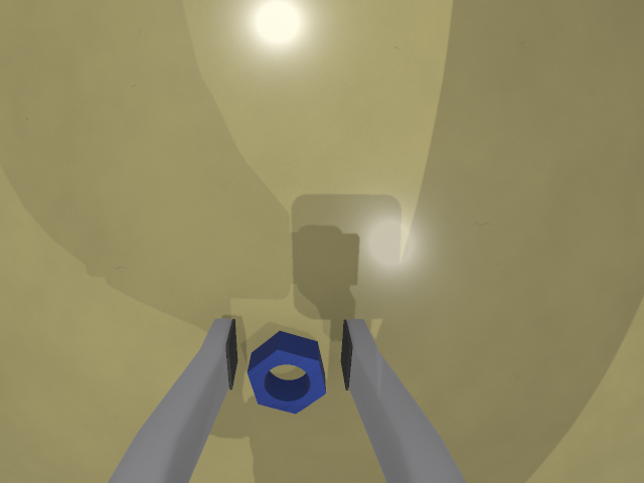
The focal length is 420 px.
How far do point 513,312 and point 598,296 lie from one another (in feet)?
0.179

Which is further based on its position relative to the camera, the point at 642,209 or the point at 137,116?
the point at 642,209

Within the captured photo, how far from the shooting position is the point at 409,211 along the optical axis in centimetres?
17.7

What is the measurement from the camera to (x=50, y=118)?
0.157m

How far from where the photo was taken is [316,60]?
157 millimetres

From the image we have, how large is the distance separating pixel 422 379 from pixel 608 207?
0.129 m

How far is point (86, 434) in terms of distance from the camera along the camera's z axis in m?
0.210

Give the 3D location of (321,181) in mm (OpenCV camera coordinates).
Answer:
(0, -24, 172)

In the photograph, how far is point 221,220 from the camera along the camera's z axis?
17.5 cm

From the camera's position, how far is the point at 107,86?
155 mm

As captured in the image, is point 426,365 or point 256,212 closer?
point 256,212

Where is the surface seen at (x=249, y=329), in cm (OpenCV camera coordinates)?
(-3.3, 4.1, 19.0)

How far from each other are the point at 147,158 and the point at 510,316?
185 millimetres

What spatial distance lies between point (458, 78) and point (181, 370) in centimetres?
18.7

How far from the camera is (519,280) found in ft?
0.620

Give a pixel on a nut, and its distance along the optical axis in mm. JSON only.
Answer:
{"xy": [284, 388], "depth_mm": 192}

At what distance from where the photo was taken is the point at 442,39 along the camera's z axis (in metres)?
0.156

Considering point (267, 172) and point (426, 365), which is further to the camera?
point (426, 365)
